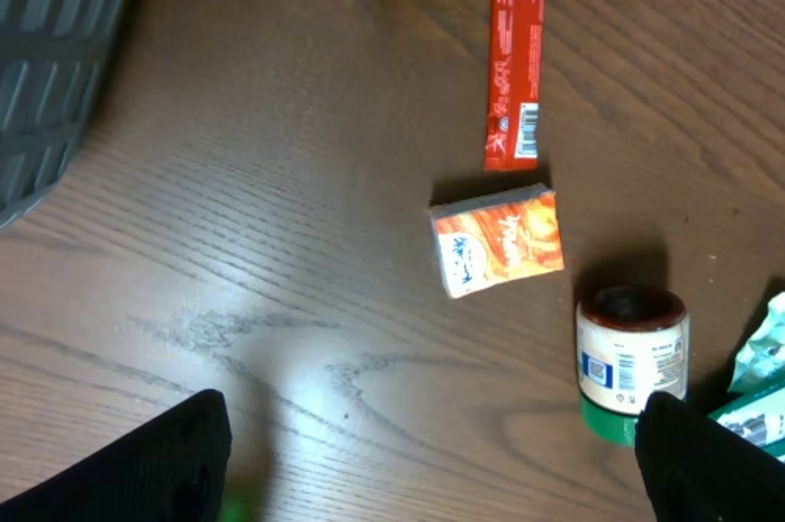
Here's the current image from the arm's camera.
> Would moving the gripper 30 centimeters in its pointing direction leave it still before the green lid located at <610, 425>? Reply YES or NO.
NO
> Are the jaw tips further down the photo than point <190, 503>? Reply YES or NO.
NO.
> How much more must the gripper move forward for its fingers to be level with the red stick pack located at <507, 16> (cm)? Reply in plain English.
In the gripper's forward direction, the gap from the tips to the red stick pack located at <507, 16> measures 24.0 centimeters.
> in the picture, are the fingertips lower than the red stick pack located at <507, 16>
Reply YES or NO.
YES.
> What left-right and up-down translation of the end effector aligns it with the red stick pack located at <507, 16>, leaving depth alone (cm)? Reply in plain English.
Depth aside, aligning with the red stick pack located at <507, 16> needs a move of 4.4 centimeters right and 6.1 centimeters up.
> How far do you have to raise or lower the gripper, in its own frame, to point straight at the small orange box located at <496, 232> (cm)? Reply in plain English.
The up/down offset of the small orange box located at <496, 232> from the tool axis, in the gripper's own frame, is 5.2 centimeters down.
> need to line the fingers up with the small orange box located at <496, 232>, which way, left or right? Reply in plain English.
Compared with the jaws, the small orange box located at <496, 232> is off to the right.
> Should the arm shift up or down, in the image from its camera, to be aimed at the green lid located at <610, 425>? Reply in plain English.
From the wrist cam's viewpoint, getting the tool on the green lid located at <610, 425> means going down.
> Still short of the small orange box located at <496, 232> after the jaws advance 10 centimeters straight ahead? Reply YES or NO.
YES
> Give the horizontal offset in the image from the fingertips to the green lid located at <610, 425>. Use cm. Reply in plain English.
Relative to the jaws, the side-to-side position of the green lid located at <610, 425> is 11.6 centimeters right.
